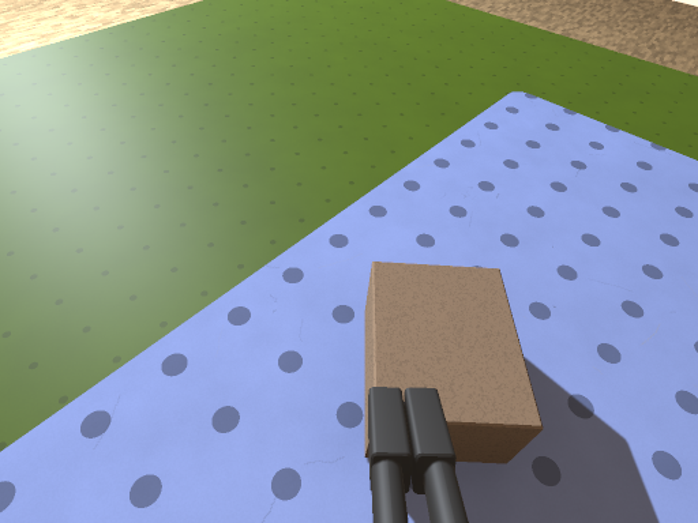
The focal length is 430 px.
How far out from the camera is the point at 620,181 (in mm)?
307

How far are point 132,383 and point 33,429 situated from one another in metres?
0.038

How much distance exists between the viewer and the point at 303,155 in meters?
0.306

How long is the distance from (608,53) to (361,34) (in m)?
0.265

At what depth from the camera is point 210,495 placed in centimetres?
16.0

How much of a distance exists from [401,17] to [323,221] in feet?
1.175

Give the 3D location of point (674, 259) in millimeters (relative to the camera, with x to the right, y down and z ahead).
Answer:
(194, -1, 257)

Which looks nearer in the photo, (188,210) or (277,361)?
(277,361)

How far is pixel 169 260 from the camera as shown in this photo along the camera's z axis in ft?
0.769

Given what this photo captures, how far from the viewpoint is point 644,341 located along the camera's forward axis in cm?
21.7

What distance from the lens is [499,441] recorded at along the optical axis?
155mm

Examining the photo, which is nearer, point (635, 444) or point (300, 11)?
point (635, 444)

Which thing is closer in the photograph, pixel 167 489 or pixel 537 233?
pixel 167 489

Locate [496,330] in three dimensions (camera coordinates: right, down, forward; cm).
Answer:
(5.8, 2.7, 16.9)

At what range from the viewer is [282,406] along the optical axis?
0.603 ft

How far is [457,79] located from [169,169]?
270 mm

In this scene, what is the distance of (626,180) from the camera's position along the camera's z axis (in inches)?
12.14
